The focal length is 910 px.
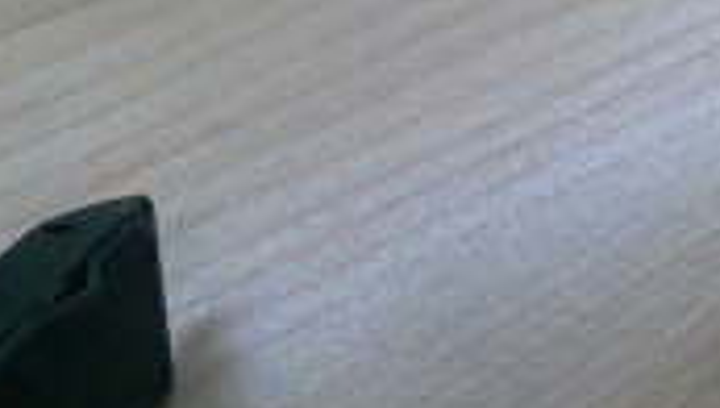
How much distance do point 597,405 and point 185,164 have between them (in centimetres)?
5.9

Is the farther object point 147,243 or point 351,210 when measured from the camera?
point 351,210

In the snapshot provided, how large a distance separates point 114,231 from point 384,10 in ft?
0.19

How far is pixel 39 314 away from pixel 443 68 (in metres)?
0.07

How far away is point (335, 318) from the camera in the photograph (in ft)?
0.35

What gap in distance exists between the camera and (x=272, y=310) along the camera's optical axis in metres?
0.11

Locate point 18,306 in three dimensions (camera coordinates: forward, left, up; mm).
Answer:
(72, 26, -8)

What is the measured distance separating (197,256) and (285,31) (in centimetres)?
3.5

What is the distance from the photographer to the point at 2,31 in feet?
0.43

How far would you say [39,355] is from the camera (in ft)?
0.23

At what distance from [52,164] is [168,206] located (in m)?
0.02

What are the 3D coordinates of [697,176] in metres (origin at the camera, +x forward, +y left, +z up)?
(0.111, -0.043, 0.003)

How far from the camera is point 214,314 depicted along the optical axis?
108 mm

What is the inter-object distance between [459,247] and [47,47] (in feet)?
0.21

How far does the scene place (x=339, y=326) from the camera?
0.11 metres

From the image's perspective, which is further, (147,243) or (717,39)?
(717,39)

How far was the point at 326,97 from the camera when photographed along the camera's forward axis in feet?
0.40

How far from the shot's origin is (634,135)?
11.5 cm

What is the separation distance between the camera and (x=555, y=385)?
0.10 metres

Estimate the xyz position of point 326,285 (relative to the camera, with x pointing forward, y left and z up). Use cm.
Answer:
(10.9, 0.4, -1.0)

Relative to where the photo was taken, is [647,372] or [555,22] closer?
[647,372]
